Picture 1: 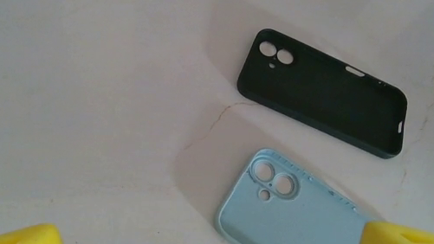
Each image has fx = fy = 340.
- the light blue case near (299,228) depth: 24.3 cm
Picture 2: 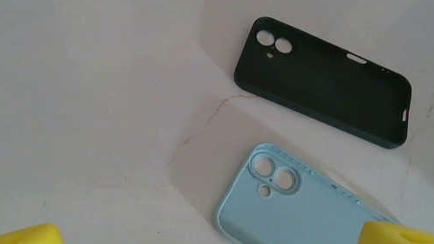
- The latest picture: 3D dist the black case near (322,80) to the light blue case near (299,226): 12.5 cm
